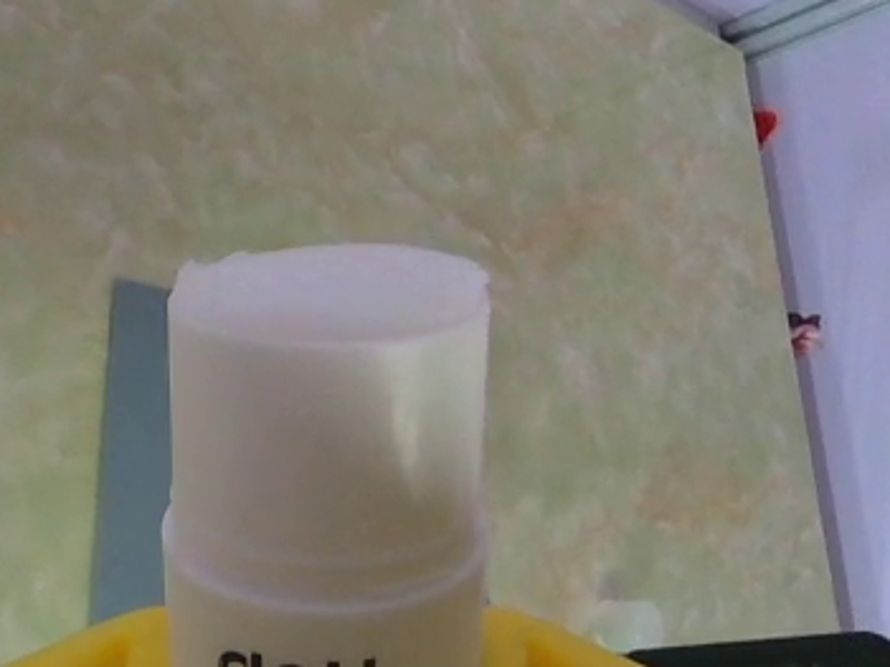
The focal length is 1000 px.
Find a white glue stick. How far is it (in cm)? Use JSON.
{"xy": [325, 523], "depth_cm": 6.4}
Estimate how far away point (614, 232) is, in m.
0.600
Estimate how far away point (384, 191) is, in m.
0.472
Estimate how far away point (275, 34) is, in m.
0.448
